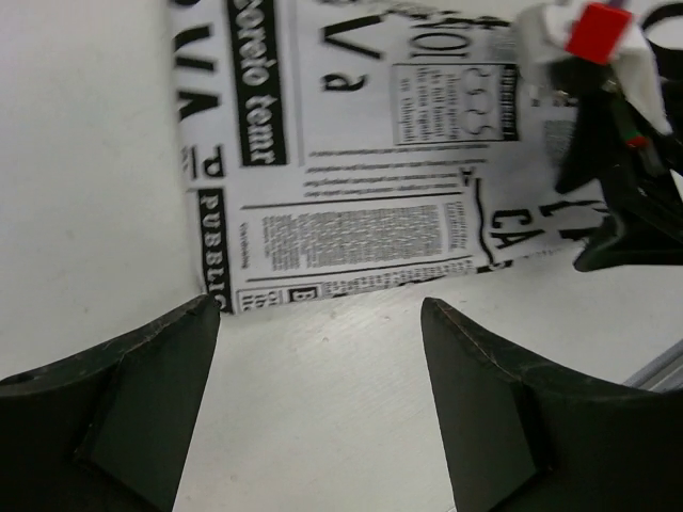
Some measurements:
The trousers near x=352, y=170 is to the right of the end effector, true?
yes
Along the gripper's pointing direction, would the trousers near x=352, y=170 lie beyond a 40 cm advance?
no
